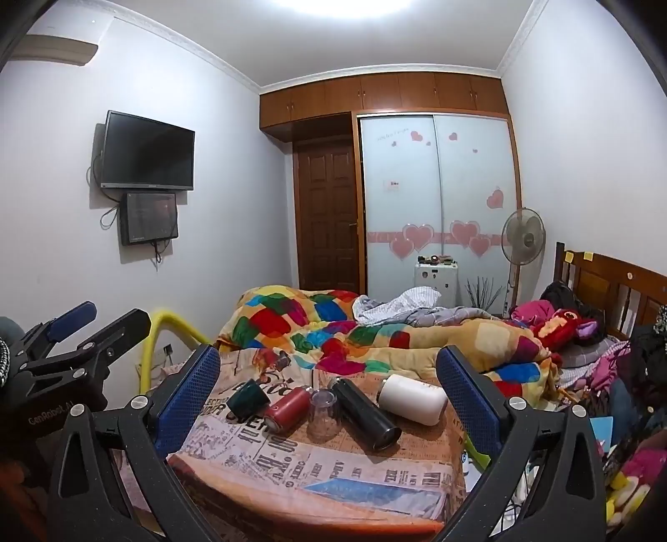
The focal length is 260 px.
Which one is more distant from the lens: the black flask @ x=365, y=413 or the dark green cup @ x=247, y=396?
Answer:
the dark green cup
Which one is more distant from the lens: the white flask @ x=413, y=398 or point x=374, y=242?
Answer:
point x=374, y=242
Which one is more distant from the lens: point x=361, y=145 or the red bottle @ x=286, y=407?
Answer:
point x=361, y=145
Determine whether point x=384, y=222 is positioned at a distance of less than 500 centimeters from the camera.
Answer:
yes
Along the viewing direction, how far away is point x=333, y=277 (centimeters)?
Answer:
approximately 316.6 centimeters
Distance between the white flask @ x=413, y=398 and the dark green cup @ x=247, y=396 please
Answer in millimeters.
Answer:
approximately 351 millimeters
